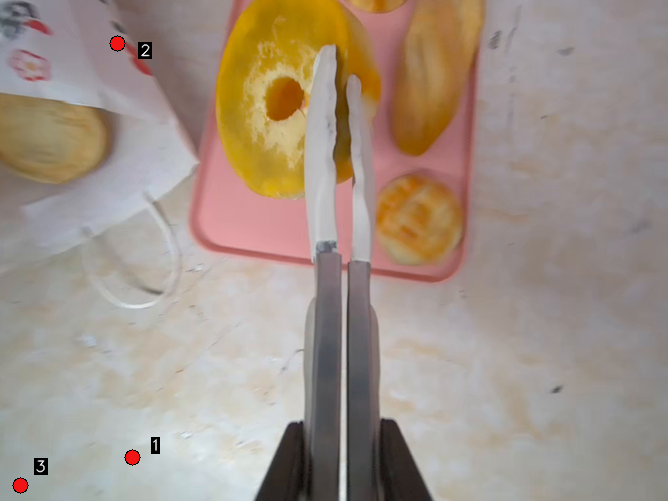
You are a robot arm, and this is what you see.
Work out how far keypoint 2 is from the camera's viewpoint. ~10.4 inches
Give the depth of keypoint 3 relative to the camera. ~11.2 inches
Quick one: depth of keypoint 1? ~11.3 inches
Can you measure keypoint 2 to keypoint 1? ~13.0 inches
